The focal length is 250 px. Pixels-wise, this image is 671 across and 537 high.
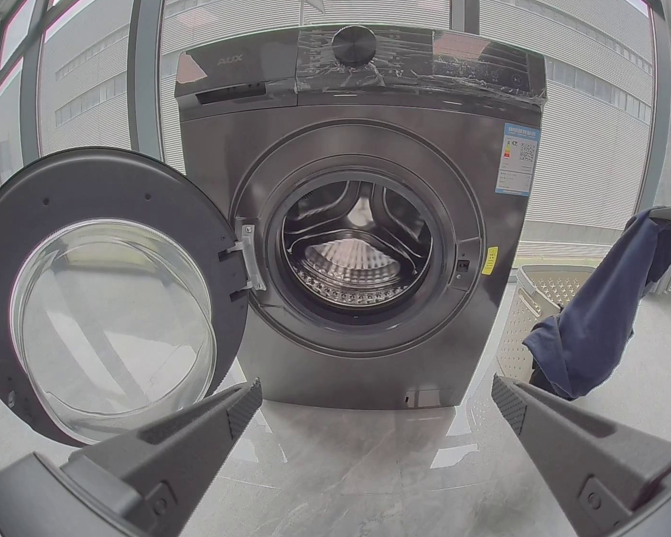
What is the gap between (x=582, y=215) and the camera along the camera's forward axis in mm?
979

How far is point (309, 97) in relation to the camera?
30.2 cm

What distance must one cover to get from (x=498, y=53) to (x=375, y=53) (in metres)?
0.177

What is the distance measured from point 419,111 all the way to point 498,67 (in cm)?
13.8

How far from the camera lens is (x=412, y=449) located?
1.707ft

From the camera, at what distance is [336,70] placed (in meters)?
0.274

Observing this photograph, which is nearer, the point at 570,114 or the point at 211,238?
the point at 211,238

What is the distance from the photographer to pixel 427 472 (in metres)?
0.460

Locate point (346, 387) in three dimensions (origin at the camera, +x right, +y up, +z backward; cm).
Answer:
(2.2, -29.2, -58.1)

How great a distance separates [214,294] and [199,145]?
0.793ft

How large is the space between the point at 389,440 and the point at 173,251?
2.050 ft

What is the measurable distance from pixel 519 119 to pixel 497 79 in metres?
0.068

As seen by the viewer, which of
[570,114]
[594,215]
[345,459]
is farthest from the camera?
[594,215]

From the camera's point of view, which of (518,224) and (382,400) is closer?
(518,224)

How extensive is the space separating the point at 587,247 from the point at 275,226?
1.783 metres

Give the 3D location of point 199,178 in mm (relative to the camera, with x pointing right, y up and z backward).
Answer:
(-235, 150, -386)

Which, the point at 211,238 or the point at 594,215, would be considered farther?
the point at 594,215

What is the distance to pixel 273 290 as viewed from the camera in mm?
478

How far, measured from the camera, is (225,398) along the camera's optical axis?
0.087 m

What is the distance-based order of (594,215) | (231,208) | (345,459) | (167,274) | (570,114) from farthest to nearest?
1. (594,215)
2. (570,114)
3. (345,459)
4. (231,208)
5. (167,274)

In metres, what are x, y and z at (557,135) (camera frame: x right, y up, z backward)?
(1.043, 0.641, -0.803)

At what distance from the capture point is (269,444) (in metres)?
0.557

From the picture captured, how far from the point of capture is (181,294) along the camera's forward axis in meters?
0.300
